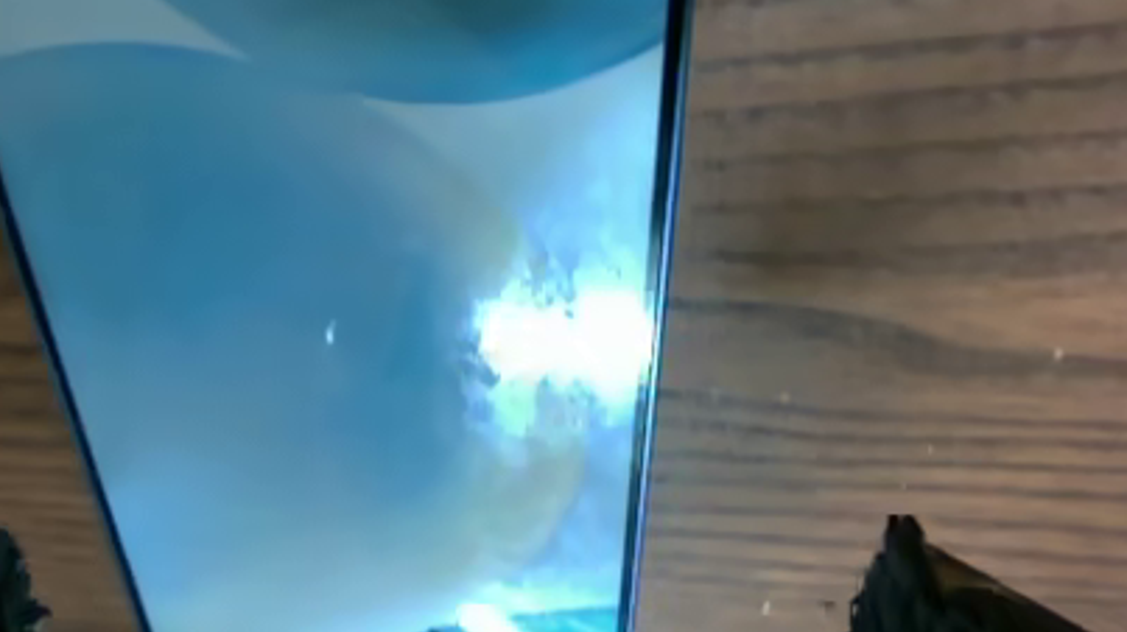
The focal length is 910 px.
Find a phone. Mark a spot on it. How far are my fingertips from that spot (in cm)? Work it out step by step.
Where the fingertips would meet: at (449, 581), depth ≈ 9.5 cm
Phone: at (317, 258), depth ≈ 10.3 cm
Forward = object depth - fingertip depth = 10.3 - 9.5 = 0.8 cm
Right of the fingertips ≈ -1.5 cm
Down from the fingertips ≈ -3.4 cm
Total distance = sqrt(forward^2 + right^2 + down^2) = sqrt(0.8^2 + (-1.5)^2 + (-3.4)^2) = 3.8 cm
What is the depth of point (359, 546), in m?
0.13
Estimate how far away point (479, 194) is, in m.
0.10
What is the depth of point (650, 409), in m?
0.11
